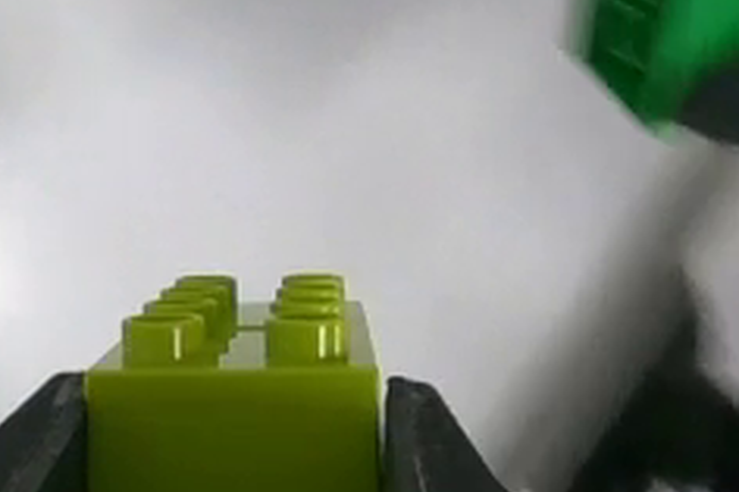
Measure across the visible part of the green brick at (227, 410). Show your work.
Real size ≈ 3.1 cm
Opposite edges: (89, 410), (377, 410)
Size in the image = 377 - 89 = 288 px
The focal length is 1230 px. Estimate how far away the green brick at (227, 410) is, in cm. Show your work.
Depth = focal length × real size / size in the image = 1230 × 3.1 / 288 = 13.2 cm
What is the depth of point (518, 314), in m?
0.589
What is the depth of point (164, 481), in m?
0.133
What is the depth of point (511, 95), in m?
0.560
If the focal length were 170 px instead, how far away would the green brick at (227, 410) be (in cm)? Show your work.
Depth = focal length × real size / size in the image = 170 × 3.1 / 288 = 1.8 cm
